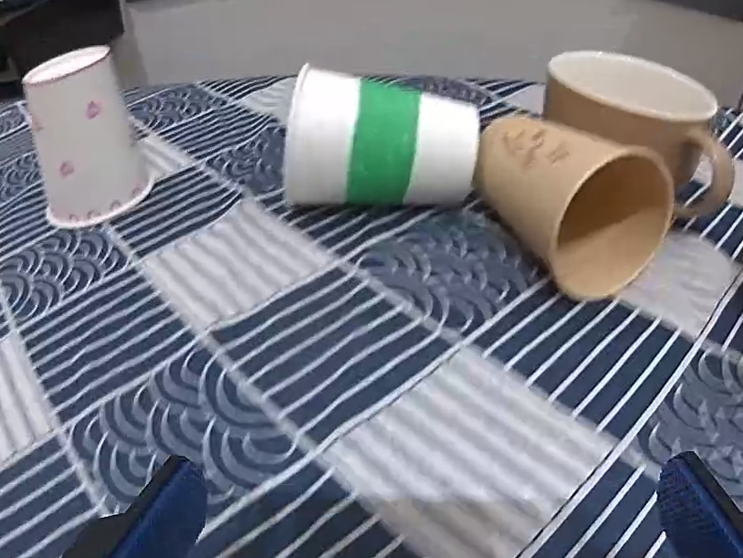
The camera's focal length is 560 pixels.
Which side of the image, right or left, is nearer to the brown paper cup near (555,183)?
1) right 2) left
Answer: 1)
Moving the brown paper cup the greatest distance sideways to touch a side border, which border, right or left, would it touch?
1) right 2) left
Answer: 2)
